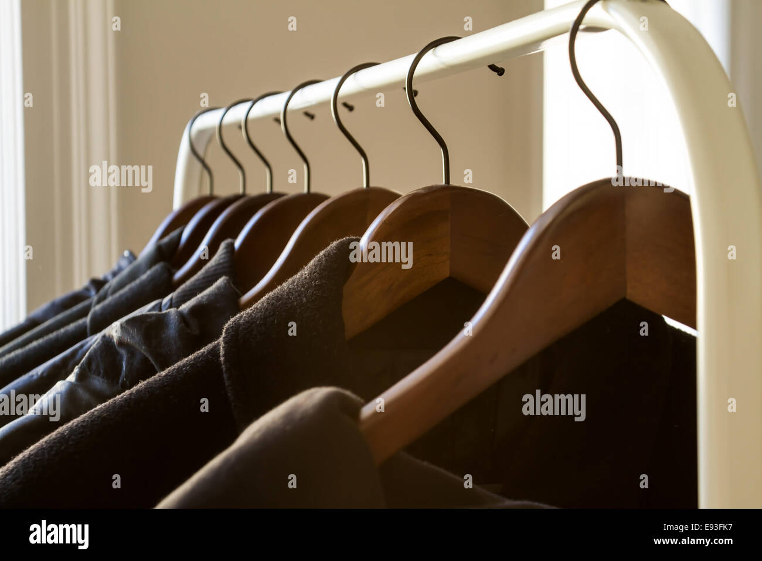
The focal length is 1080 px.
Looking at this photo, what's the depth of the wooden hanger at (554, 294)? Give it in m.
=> 0.547 m
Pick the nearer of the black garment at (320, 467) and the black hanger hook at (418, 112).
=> the black garment
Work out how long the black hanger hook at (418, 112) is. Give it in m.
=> 0.094 m
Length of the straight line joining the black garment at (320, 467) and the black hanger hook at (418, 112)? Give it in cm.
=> 31.9 cm
